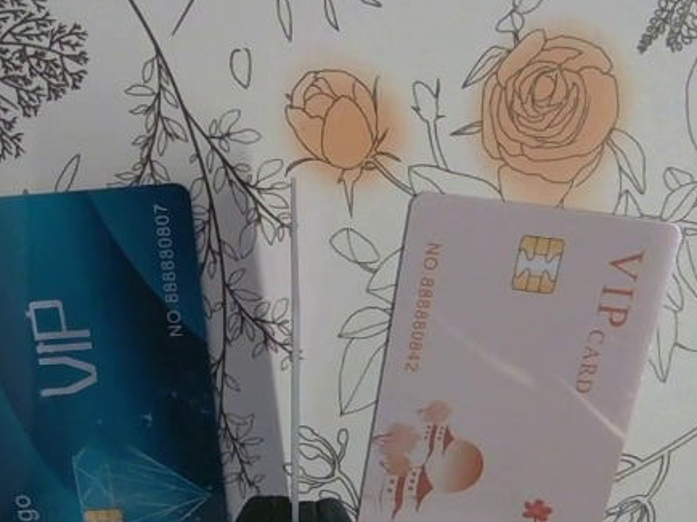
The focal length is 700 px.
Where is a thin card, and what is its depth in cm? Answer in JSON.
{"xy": [529, 293], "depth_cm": 13.9}
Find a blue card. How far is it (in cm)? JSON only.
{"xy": [61, 269], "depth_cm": 13.7}
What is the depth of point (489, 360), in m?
0.143
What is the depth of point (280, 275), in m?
0.138
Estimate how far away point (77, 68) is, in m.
0.127
